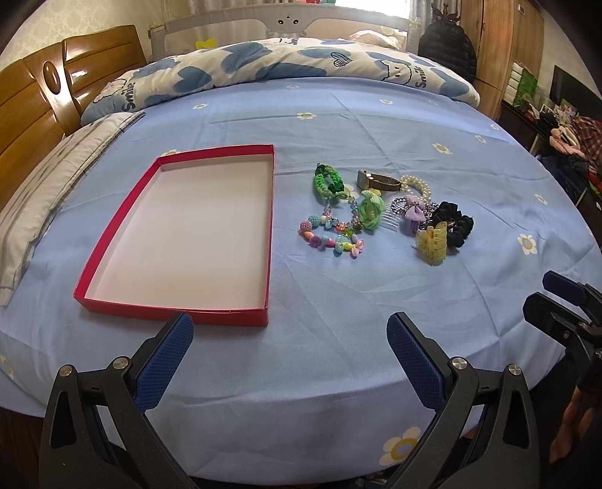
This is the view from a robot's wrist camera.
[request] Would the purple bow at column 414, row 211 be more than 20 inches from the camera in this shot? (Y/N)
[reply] N
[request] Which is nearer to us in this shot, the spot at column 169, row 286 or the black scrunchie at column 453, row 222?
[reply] The spot at column 169, row 286 is the nearer one.
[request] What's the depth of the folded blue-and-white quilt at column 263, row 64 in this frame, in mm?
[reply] It's about 683 millimetres away.
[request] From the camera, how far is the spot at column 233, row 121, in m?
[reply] It's roughly 0.478 metres from the lens.
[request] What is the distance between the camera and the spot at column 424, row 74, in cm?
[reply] I'd say 71.7 centimetres.
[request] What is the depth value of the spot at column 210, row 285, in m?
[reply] The depth is 0.209 metres.
